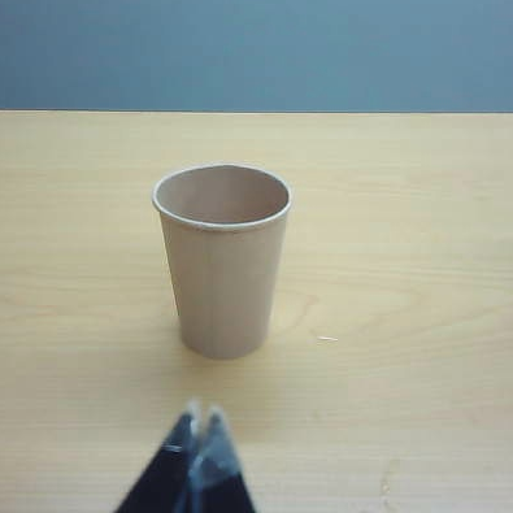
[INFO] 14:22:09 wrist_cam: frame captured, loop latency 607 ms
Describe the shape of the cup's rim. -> Round
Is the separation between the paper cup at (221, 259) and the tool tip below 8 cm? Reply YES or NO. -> NO
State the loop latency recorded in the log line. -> 607 ms
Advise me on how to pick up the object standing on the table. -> Grip it gently around the sides so that it isn't crushed.
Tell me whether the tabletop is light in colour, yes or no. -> Yes, it is.
